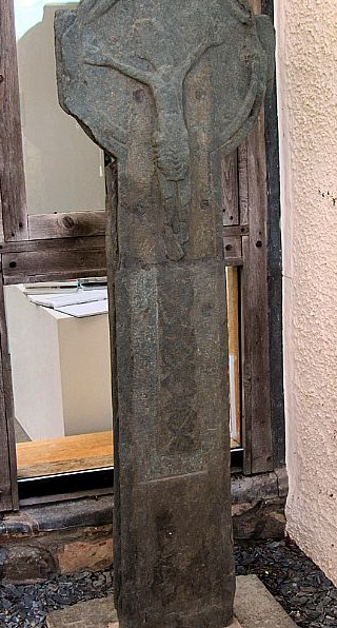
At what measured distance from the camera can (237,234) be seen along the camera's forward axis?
10.9 feet

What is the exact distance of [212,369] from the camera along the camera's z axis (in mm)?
2653

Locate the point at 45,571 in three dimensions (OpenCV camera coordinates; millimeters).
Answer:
(-441, 926, 3281)

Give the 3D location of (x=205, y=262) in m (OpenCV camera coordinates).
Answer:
(0.11, -0.15, 2.60)

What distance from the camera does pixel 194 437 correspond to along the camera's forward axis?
2676 mm

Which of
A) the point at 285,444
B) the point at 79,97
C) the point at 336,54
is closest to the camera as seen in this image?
the point at 79,97

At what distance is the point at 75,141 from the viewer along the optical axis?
315 centimetres

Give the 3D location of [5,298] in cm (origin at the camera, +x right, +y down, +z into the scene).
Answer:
(-57, -5, 317)

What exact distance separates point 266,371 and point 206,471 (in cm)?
79

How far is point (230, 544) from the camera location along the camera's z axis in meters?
2.80

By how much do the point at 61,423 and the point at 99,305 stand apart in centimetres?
48

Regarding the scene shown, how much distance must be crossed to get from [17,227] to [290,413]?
4.01ft

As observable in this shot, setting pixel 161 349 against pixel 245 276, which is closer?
pixel 161 349

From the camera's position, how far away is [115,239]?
254 centimetres

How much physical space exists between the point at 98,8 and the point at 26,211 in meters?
0.89

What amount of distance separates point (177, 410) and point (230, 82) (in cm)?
94

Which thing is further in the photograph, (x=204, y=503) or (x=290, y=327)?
(x=290, y=327)

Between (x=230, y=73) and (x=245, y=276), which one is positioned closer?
(x=230, y=73)

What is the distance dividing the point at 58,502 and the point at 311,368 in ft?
3.38

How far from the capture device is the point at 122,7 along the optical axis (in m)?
2.42

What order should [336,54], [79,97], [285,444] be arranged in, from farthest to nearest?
[285,444]
[336,54]
[79,97]

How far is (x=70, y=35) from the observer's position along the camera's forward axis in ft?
7.84

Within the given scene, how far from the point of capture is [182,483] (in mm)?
2690
